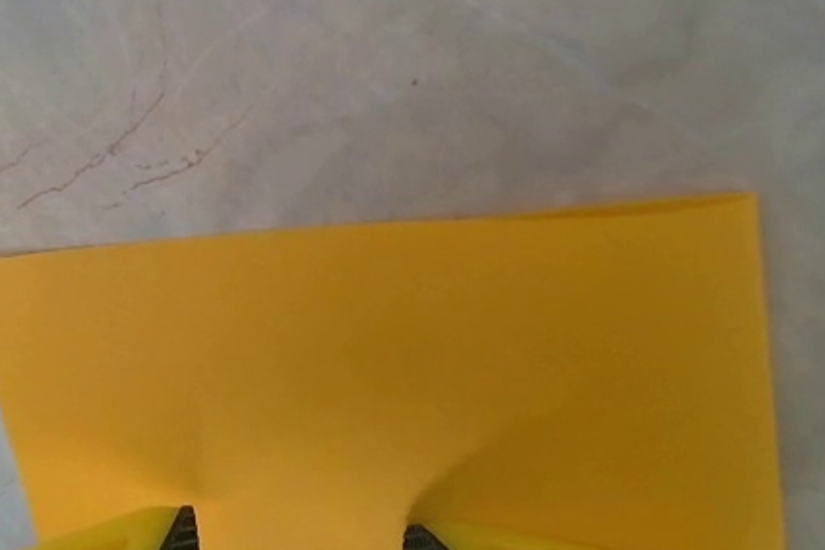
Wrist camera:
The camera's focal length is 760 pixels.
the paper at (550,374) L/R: right
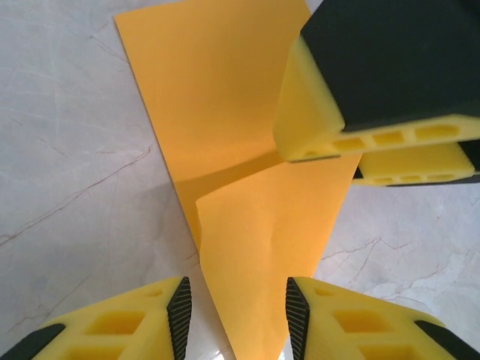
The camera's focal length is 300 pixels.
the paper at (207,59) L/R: left
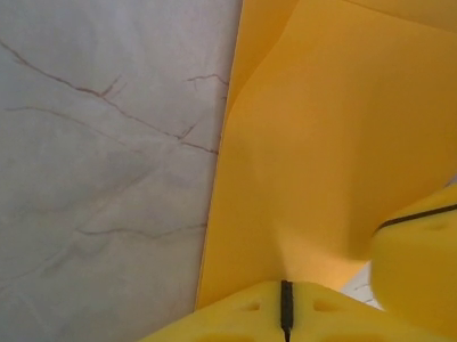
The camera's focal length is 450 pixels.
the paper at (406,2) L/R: right
